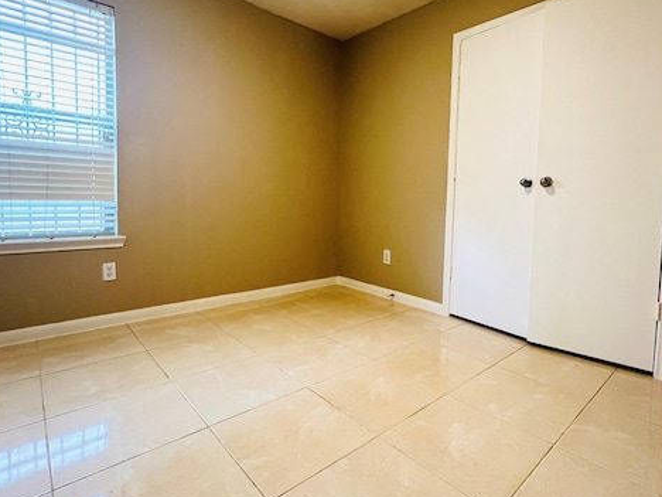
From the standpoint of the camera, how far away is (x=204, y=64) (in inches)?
101

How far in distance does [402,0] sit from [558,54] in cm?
128

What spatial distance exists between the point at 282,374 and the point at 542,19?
2.47 m

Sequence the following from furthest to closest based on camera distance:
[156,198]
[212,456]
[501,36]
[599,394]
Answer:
[156,198], [501,36], [599,394], [212,456]

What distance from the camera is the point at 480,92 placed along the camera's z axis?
2231mm

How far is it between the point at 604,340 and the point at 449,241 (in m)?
1.10

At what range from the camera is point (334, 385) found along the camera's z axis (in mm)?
1690

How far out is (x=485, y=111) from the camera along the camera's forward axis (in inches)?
87.3

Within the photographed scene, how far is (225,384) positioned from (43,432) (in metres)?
0.63

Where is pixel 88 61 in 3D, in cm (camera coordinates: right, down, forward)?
(-147, -116, 219)

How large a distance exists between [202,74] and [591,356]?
10.2ft

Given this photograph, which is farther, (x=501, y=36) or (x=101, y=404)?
(x=501, y=36)

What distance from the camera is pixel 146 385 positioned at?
172 cm

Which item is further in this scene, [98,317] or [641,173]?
[98,317]

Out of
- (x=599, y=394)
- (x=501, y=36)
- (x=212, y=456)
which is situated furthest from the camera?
(x=501, y=36)

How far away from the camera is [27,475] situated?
1211 mm

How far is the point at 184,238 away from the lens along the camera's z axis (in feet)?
8.78

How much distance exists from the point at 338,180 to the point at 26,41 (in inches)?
93.7

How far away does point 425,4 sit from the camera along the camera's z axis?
8.26ft

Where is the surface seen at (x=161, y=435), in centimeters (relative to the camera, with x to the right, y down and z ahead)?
(-60, 66, 137)

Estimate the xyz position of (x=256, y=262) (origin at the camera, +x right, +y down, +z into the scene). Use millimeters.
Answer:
(-613, 102, 3072)

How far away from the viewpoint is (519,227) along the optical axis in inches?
83.8

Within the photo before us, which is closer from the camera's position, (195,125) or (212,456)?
(212,456)
